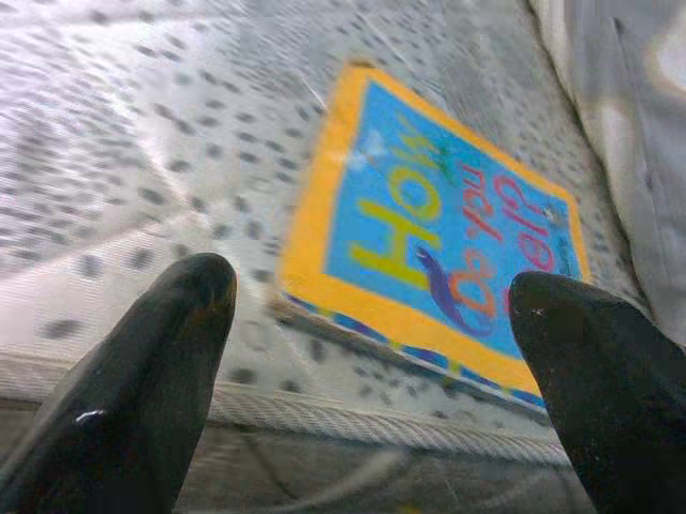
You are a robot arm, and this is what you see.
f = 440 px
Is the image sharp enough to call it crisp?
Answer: No, it's soft and grainy, with smearing in places.
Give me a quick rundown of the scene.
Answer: A square book with a blue cover and yellow-orange border lies on a pale surface with dark spots. Two black gripper fingers come in from the lower left and right, and there's some grey fabric at the upper right. A corded edge runs along the near side of the spotted surface.
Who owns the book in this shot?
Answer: The photo doesn't show who owns it.
Which is nearest the camera out of the picture book seen at (440,236) and the surface at (219,236)?
Answer: the surface at (219,236)
Could you estimate how far the surface at (449,139) is from the camera?
Answer: 10.1 inches
